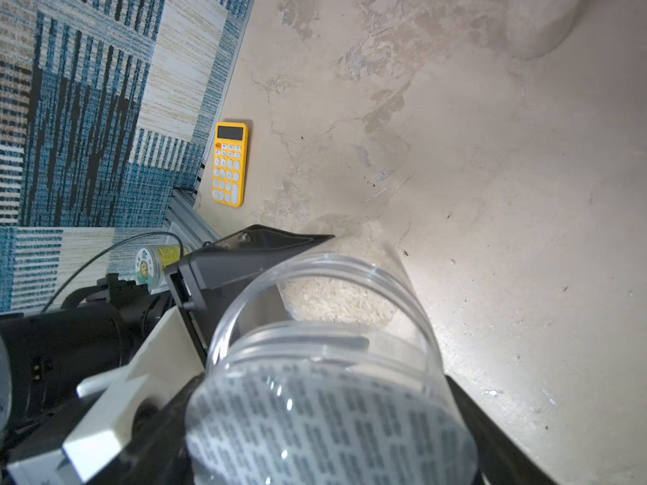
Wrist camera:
Which object, pixel 201,216 or pixel 523,154, has more distance to the camera?
Options: pixel 523,154 | pixel 201,216
Answer:
pixel 201,216
Which object, pixel 200,290 or pixel 469,66, has more distance to the camera?
Options: pixel 200,290 | pixel 469,66
Answer:
pixel 469,66
Pixel 522,62 is less than 100 mm from camera, true?
Options: Yes | No
Answer:
No
